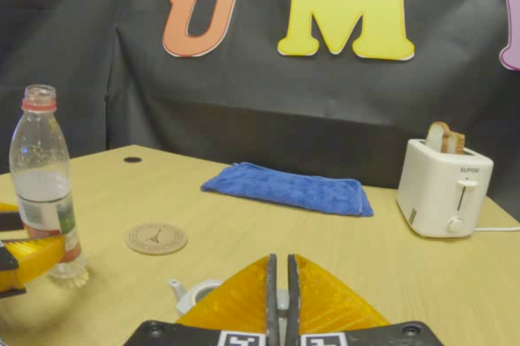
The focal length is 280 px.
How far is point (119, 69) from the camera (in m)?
0.96
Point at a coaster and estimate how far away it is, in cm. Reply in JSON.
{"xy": [153, 238], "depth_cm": 36.2}
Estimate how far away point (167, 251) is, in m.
0.34
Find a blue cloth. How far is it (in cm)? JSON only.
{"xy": [246, 181], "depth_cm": 62.2}
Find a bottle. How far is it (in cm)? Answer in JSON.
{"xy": [51, 169], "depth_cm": 17.6}
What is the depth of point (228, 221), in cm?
46.4
